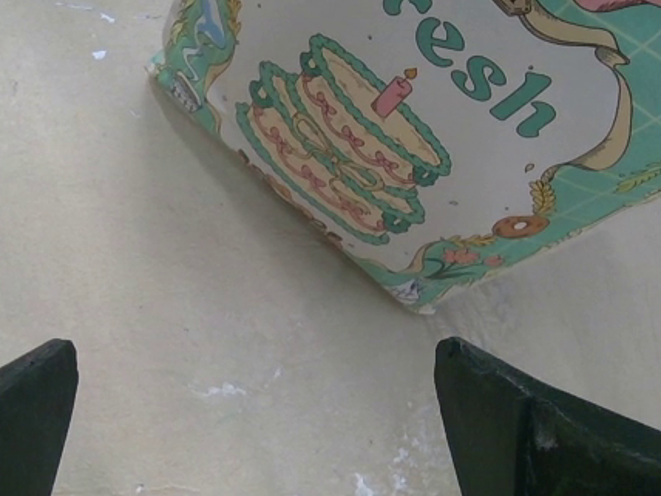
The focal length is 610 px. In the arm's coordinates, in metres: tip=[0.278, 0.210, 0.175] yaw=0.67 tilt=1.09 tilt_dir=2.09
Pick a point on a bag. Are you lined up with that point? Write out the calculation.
Bag: pixel (459, 84)
Spot straight below the gripper: (170, 373)
Error right in the picture ≈ 0.065 m
Error up in the picture ≈ 0.082 m
Picture right, in the arm's axes = (cos(yaw), sin(yaw)) = (cos(0.67), sin(0.67)) = (0.784, 0.621)
Picture up, in the arm's axes = (-sin(yaw), cos(yaw)) = (-0.621, 0.784)
Move = error right · picture right + error up · picture up = 0.065 · (0.784, 0.621) + 0.082 · (-0.621, 0.784) = (0.000, 0.105) m
New position = tip + move = (0.278, 0.210) + (0.000, 0.105) = (0.278, 0.315) m
Distance to move = √(0.000² + 0.105²) = 0.105 m
Lined up (within 0.02 m)? 0.105 ≥ 0.02, so no
